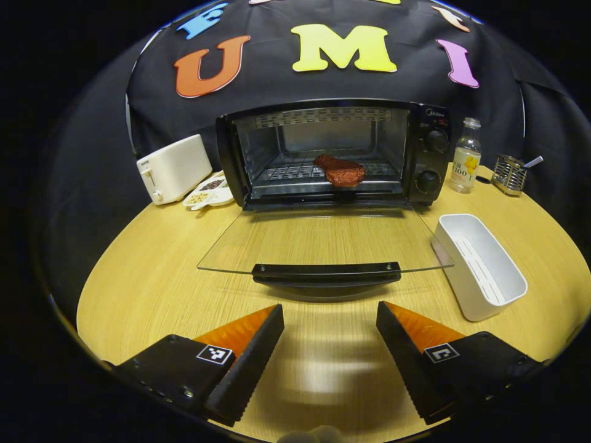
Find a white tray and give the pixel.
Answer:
[481, 266]

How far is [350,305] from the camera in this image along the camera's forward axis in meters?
0.18

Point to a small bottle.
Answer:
(465,157)

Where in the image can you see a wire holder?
(509,175)

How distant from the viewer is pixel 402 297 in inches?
6.57

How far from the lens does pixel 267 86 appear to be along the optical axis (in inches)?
18.95

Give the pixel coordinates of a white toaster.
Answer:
(173, 168)

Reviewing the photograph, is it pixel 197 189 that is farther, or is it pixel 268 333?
pixel 197 189

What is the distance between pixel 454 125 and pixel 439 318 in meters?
0.74

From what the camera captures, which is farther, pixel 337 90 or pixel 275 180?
pixel 337 90

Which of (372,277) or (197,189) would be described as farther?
(197,189)

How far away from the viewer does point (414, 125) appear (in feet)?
0.64

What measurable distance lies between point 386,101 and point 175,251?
0.41 m

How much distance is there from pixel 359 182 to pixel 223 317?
0.27 metres

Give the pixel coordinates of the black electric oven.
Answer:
(333,154)

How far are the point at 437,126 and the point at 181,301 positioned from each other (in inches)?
16.98

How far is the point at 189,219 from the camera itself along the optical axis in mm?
379

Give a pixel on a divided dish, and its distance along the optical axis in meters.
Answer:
(209, 192), 0.432 meters

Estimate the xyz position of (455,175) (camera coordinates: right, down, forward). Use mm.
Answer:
(328, -116, 300)

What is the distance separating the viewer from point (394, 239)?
0.790 feet

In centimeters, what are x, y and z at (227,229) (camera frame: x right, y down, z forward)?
(-11.9, 1.4, 32.7)

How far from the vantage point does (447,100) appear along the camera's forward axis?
15.92 inches

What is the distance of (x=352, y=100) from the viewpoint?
0.641 feet
